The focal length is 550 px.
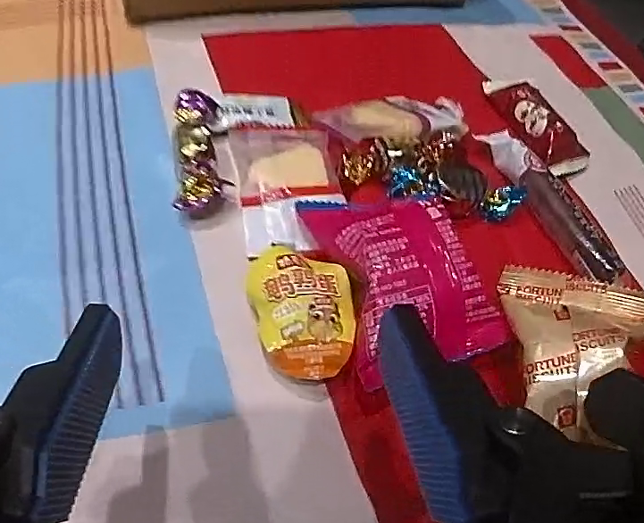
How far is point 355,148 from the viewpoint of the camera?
22.1 cm

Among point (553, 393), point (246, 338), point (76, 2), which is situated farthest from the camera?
point (76, 2)

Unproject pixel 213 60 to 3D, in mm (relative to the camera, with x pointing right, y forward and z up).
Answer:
(-54, 263, 102)

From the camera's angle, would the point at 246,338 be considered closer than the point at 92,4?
Yes

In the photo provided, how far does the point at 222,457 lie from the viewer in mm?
156

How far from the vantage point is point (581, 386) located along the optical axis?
153 mm

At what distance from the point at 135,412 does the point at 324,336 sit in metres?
0.063

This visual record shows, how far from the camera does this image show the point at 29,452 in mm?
70

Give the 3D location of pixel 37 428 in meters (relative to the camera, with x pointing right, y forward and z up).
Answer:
(-0.043, 0.075, -0.028)

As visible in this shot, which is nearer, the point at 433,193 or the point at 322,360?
the point at 322,360

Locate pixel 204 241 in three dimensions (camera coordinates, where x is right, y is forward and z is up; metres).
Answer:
(-0.043, 0.199, 0.007)

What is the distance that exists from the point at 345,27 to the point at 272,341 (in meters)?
0.214

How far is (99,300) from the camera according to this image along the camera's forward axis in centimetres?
17.6

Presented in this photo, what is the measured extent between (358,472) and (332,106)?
0.170 metres

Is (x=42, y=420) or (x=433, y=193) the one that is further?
(x=433, y=193)

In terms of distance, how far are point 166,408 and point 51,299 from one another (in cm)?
5.6

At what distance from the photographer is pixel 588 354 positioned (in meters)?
0.155

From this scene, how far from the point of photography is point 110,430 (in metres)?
0.152

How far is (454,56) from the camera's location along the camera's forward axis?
30.8 cm

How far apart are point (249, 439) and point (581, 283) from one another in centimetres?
12.0

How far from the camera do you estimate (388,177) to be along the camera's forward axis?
223mm

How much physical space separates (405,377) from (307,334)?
0.214ft

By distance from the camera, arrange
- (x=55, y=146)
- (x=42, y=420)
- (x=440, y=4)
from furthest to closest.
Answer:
(x=440, y=4) > (x=55, y=146) > (x=42, y=420)
